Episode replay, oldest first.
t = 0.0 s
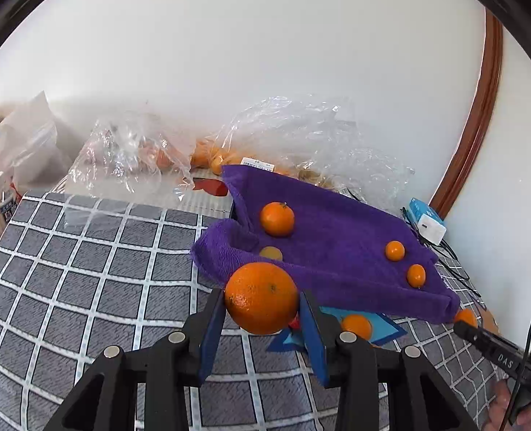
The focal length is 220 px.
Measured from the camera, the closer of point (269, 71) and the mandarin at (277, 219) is the mandarin at (277, 219).
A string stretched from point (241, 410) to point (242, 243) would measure 5.9 in.
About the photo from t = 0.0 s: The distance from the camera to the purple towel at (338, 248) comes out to 11.4 in.
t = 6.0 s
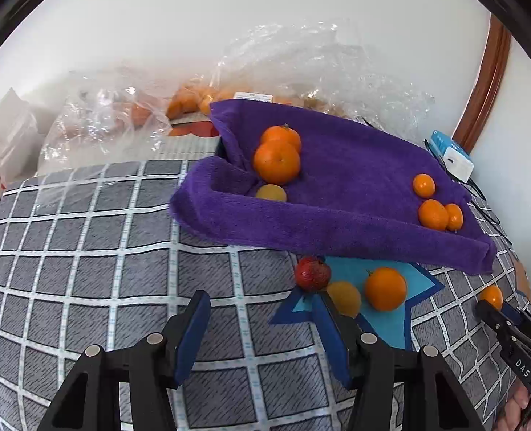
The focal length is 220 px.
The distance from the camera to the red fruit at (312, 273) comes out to 5.1 in.
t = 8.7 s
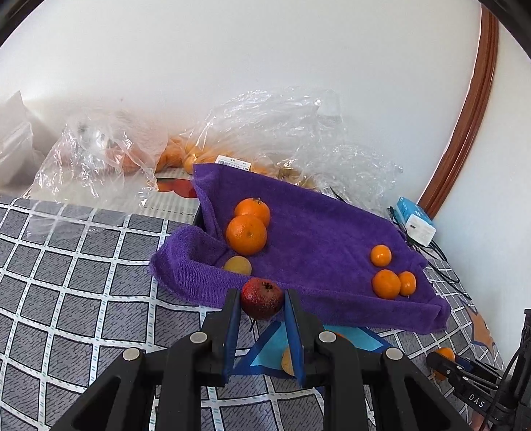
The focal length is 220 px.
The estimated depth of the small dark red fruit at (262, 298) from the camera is 4.2 in.
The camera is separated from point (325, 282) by 9.1 in.
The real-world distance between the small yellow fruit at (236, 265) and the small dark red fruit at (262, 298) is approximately 3.2 in.
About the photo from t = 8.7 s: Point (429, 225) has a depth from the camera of 17.1 in.
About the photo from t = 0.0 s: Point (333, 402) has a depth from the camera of 4.6 in.
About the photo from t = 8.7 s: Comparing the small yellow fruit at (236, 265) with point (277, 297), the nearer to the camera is point (277, 297).
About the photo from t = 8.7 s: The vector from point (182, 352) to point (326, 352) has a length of 2.0 in.
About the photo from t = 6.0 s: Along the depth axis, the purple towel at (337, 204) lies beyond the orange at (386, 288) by 2.8 in.
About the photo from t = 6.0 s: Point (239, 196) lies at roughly 5.4 in from the camera.
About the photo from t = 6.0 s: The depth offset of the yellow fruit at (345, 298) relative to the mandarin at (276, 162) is -2.5 in.
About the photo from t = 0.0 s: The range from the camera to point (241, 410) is 4.1 in.
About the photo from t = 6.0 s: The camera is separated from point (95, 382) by 1.5 in.
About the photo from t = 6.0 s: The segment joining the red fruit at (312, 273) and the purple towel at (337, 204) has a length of 3.5 in.
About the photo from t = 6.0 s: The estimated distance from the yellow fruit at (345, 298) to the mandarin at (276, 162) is 4.7 in.
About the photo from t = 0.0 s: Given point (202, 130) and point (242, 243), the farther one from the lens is point (202, 130).
